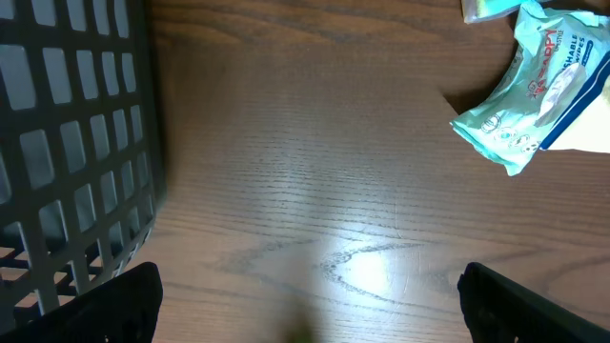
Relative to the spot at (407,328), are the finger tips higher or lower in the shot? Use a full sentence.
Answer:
In the shot, the finger tips appear higher than the spot at (407,328).
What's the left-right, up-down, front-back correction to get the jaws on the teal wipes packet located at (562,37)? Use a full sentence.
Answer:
The gripper-frame move from the fingertips to the teal wipes packet located at (562,37) is 16 cm to the right, 6 cm up and 14 cm forward.
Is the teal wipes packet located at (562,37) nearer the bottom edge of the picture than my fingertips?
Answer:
No.
